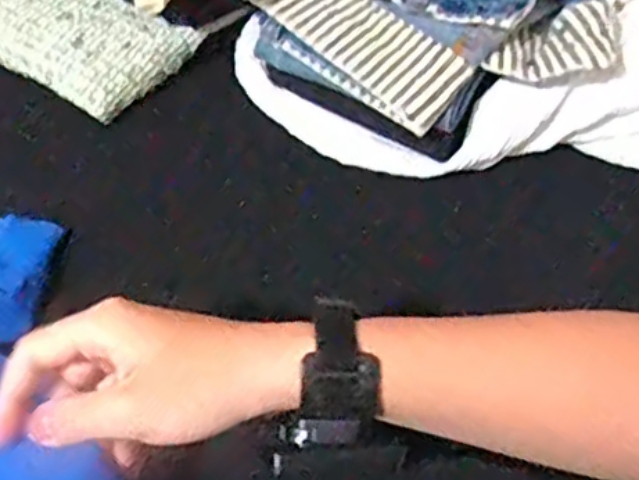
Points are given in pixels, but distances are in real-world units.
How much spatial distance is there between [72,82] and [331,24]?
0.672 ft

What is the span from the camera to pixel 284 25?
0.54m

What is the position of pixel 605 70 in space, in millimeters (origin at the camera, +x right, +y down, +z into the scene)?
(184, -110, 496)

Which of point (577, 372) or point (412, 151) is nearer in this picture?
point (577, 372)

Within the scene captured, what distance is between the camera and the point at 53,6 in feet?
1.99

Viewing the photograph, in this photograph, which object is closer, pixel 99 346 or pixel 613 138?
pixel 99 346

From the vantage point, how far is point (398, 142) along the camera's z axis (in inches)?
22.13

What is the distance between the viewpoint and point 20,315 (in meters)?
0.48

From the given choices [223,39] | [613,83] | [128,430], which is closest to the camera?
[128,430]

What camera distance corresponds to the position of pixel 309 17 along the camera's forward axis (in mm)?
537

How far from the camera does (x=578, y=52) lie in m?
0.50

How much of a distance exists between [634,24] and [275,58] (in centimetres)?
26.2

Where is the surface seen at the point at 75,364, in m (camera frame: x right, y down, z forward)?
(-0.122, 0.060, 0.399)

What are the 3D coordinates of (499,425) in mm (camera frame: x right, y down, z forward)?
(88, 89, 399)

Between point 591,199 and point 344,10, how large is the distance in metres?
0.24

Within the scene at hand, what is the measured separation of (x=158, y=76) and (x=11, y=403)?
29.8 cm

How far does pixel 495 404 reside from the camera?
1.292 feet

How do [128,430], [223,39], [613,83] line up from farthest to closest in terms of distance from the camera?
[223,39]
[613,83]
[128,430]

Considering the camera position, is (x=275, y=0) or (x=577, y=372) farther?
(x=275, y=0)

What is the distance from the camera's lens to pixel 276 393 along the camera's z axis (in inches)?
14.60

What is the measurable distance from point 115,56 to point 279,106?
0.436 feet

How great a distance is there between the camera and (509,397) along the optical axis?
1.290 ft

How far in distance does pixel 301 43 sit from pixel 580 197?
9.79 inches
